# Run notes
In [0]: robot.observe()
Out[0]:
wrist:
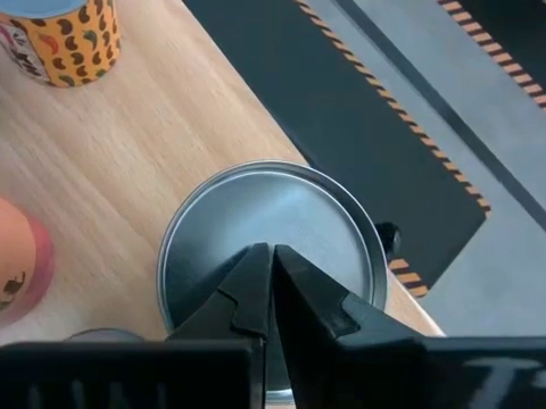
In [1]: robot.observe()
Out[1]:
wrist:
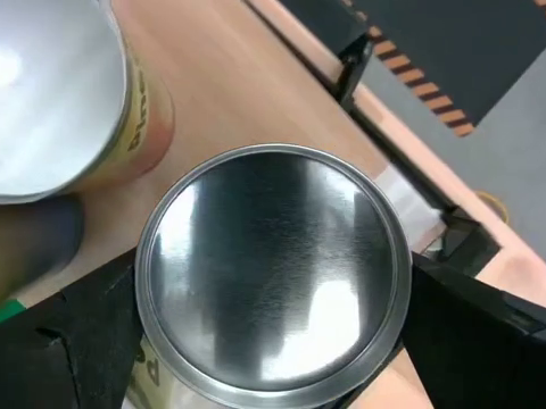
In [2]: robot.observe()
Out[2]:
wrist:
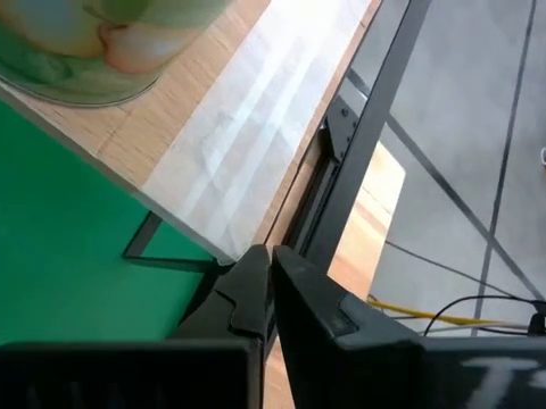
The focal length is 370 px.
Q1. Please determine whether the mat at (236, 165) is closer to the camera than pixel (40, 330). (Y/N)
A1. Y

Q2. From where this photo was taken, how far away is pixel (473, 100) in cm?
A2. 245cm

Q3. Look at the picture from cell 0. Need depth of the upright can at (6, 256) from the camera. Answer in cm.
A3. 12cm

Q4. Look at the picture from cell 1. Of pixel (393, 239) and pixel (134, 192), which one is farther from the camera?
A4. Pixel (134, 192)

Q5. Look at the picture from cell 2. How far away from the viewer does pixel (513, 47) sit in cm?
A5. 292cm

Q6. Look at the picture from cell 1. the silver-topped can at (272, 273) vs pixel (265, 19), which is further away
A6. Pixel (265, 19)

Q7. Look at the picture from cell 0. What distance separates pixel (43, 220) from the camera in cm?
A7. 18cm

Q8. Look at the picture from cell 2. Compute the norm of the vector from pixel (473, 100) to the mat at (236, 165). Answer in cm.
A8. 271cm

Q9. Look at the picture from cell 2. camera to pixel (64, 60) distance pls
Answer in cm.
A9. 9cm

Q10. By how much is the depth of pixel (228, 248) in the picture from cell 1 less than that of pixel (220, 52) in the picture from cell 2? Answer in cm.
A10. 5cm

